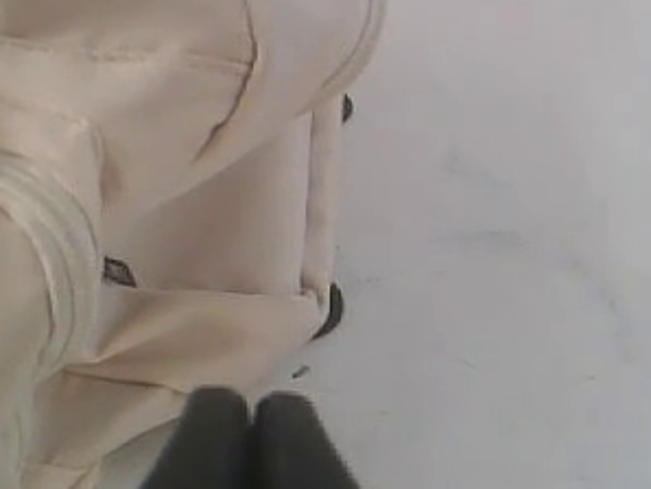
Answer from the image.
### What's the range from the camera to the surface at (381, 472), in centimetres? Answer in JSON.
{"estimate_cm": 32.9}

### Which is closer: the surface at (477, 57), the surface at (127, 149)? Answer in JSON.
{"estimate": "surface at (127, 149)"}

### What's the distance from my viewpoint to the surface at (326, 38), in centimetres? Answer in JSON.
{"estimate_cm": 25.8}

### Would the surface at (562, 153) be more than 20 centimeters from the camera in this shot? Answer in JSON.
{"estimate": true}

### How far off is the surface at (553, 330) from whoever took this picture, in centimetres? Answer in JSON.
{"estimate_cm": 38.7}

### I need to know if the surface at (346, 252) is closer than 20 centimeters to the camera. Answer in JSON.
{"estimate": false}

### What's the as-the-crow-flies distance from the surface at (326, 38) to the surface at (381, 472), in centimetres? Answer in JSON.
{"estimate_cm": 13.8}

